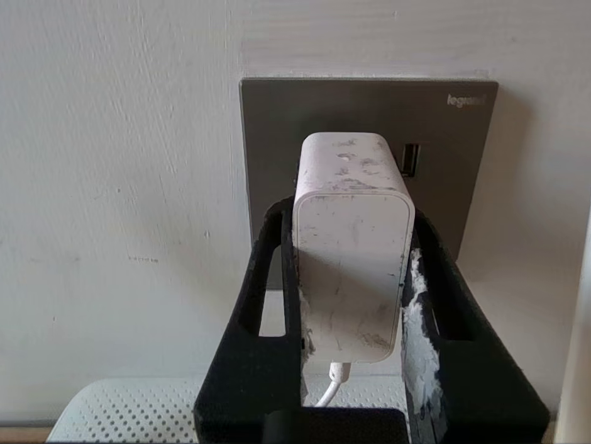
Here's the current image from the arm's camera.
Prompt: From this vantage point, how far off is the white adapter, in mm?
Response: 97

Prompt: Let's figure out how wide the white adapter is. [mm]
Response: 27

Prompt: What would the white adapter measure tip to tip, in mm?
Response: 64

Prompt: Tell me the distance between the white adapter and the dark grey wall socket. [mm]
Response: 62

